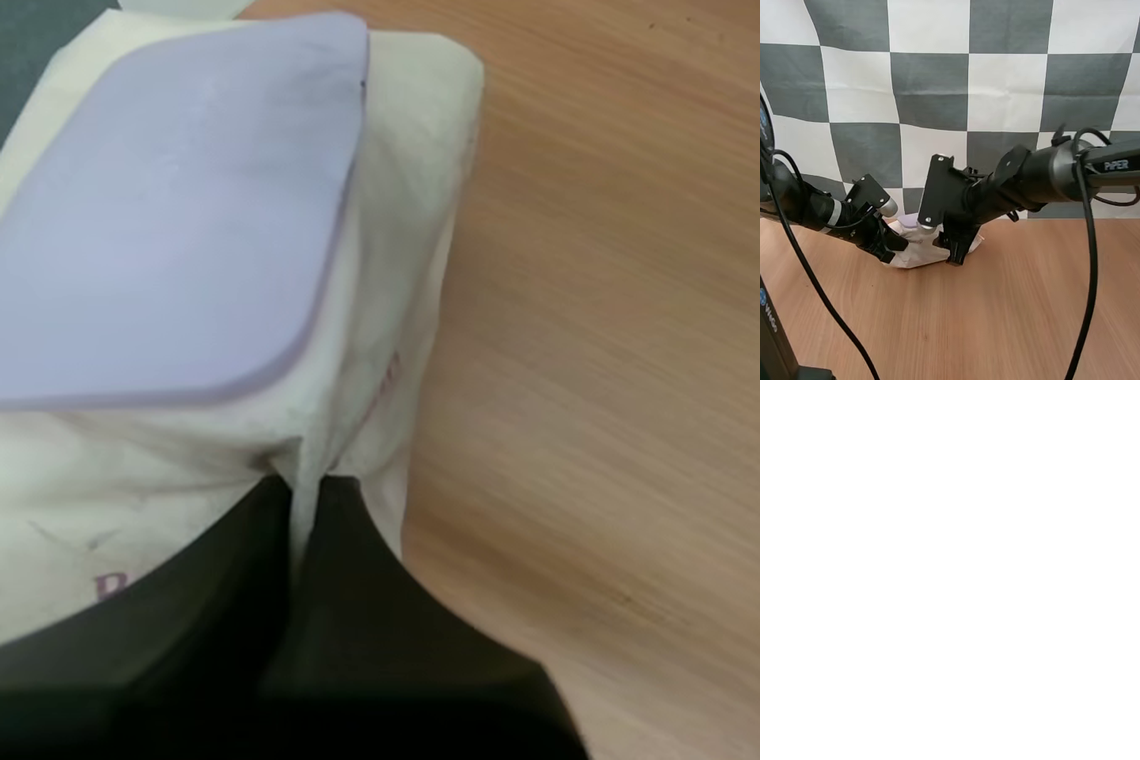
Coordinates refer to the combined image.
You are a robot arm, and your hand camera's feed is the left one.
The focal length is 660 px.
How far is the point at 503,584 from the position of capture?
17.4 cm

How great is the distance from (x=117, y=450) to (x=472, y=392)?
4.51 inches

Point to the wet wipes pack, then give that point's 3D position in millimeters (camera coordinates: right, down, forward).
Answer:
[409, 234], at (7, -33, 149)

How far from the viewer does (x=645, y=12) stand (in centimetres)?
31.1

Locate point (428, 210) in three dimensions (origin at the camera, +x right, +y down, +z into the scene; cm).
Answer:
(1.1, -4.0, 15.5)

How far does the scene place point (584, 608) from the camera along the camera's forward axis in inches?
6.77

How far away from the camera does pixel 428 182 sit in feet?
0.513

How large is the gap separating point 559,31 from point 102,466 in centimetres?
28.6

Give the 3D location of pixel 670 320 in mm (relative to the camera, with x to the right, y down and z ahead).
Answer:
(98, -20, 221)

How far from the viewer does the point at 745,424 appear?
7.98 inches

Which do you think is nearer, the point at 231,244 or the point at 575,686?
the point at 231,244

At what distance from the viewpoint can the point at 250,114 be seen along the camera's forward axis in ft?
0.436

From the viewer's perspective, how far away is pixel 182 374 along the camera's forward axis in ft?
0.328

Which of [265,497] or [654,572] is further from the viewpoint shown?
[654,572]

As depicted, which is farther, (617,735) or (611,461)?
(611,461)

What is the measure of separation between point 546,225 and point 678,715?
0.161 m

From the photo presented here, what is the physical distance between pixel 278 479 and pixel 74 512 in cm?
3.9

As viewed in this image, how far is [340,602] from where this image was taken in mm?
76
